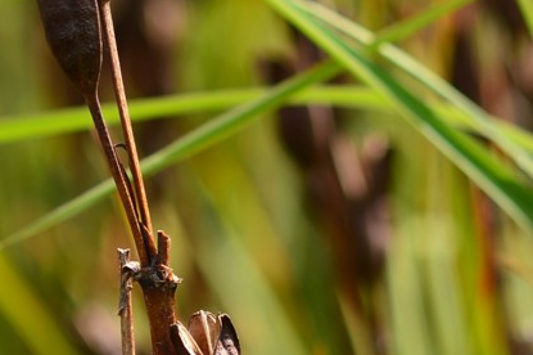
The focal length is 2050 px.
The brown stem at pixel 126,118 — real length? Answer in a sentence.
Along its longest axis, the brown stem at pixel 126,118 measures 4.9 centimeters.
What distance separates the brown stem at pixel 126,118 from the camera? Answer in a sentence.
The brown stem at pixel 126,118 lies at roughly 41.1 centimeters from the camera.
